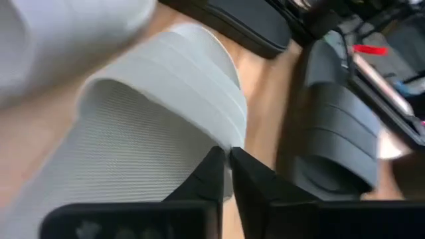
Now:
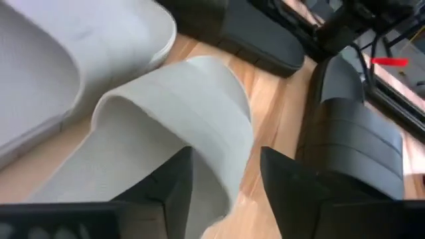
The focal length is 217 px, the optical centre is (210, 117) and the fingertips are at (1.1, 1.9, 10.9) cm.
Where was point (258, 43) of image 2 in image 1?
[245, 20]
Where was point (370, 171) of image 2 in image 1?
[348, 155]
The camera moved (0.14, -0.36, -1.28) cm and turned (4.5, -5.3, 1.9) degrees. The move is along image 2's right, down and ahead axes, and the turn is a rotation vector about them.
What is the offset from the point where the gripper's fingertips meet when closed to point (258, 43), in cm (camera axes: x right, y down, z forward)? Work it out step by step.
Same point in image 1: (245, 20)
Lens distortion: small
With the camera's turn undone = (245, 20) rotated by (-4.5, 5.3, -1.9) degrees = (262, 37)
Shift in y = 37 - 43 = -6 px, too small to triangulate
Estimated depth ≈ 26.5 cm
Right of the camera = (x - centre x) * depth / focal length = (258 - 210) * 26.5 / 217 = 5.9 cm
Down from the camera = (y - centre y) * depth / focal length = (43 - 117) * 26.5 / 217 = -9.0 cm
From the fingertips = (right, down, depth) - fingertips = (5.9, -9.0, 26.5) - (1.1, 1.9, 10.9) = (4.8, -10.9, 15.6) cm
Between the fingers? no
